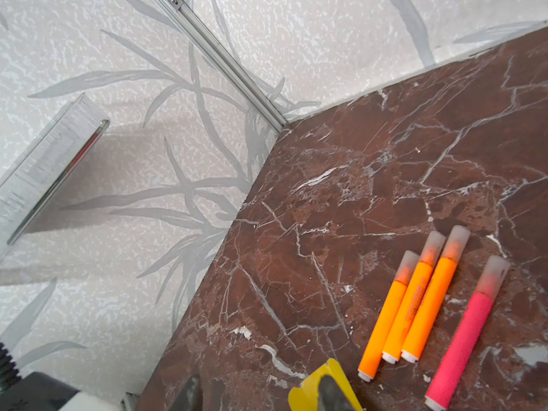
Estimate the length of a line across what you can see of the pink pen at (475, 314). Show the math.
Physical span ≈ 13.4 cm
Opposite edges: (432, 410), (501, 257)
Span in the image = √((501 - 432)² + (410 - 257)²) = 168 px
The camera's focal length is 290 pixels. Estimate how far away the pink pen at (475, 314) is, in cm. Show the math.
Depth = focal length × physical span / span in the image = 290 × 13.4 / 168 = 23.1 cm
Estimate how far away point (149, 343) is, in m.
0.66
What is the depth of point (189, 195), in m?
0.69
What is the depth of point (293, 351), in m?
0.37
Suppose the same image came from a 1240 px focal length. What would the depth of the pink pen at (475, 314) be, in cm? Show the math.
Depth = focal length × physical span / span in the image = 1240 × 13.4 / 168 = 98.9 cm
